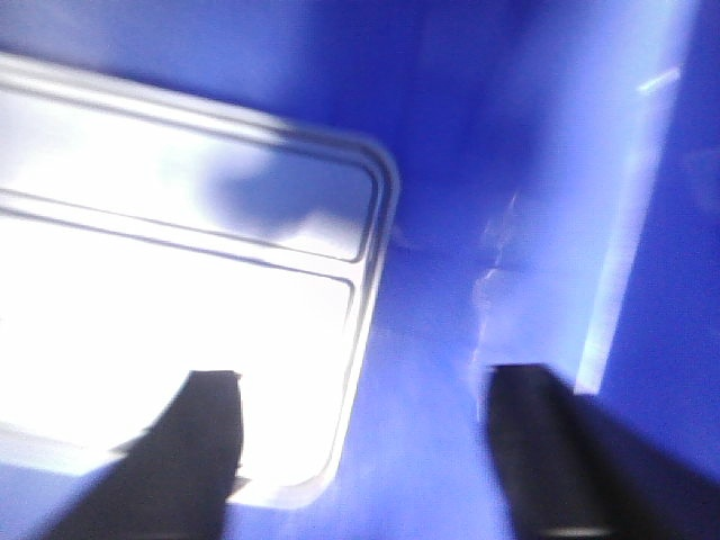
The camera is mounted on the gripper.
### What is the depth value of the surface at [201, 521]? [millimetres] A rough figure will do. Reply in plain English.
About 72 mm from the camera.

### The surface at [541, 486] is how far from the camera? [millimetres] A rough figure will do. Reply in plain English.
78 mm or so.

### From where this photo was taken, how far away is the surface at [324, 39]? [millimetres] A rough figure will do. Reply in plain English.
Roughly 207 mm from the viewpoint.

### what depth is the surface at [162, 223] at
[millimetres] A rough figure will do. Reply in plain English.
About 202 mm.

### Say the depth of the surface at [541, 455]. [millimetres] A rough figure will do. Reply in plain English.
82 mm or so.

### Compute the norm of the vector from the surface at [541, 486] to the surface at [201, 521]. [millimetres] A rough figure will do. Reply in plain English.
Looks like 46 mm.

